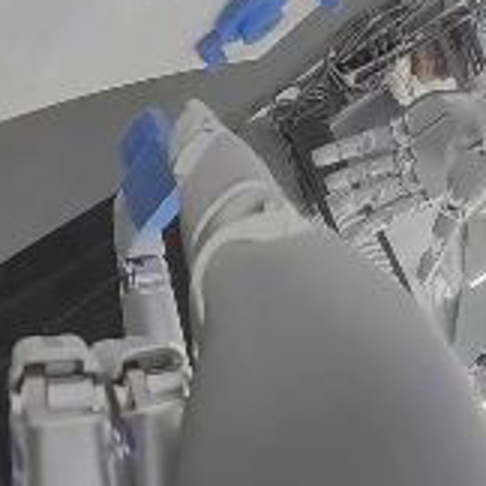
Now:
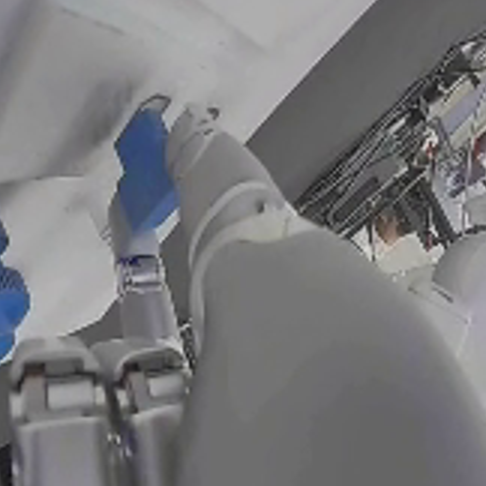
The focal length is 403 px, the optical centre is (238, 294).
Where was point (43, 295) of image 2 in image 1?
hidden
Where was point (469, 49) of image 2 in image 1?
out of view
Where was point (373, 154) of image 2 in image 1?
out of view
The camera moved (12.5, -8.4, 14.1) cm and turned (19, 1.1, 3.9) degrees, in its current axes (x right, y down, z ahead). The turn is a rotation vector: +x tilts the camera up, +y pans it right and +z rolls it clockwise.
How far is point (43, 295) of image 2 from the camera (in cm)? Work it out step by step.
Match in image 1: hidden, so can't triangulate
Estimated depth ≈ 22.1 cm
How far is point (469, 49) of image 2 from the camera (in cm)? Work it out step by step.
Match in image 1: out of view, so can't triangulate
Estimated depth ≈ 45.5 cm
